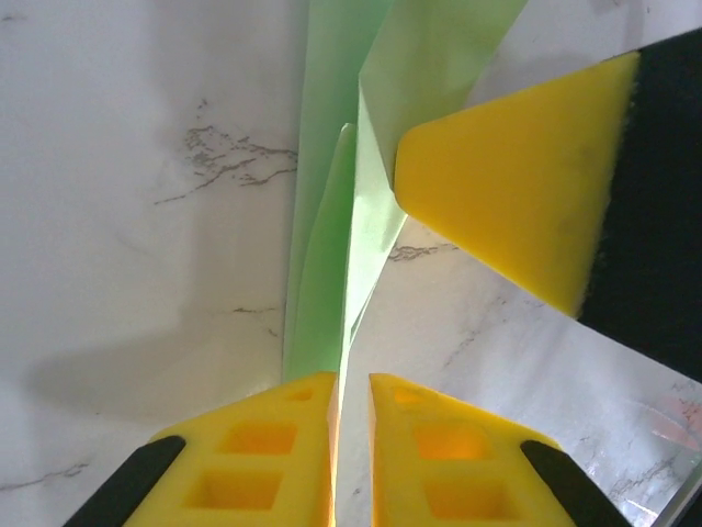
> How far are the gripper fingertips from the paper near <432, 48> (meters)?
~0.092 meters
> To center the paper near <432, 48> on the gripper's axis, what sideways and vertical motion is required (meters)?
0.020 meters to the right, 0.066 meters up
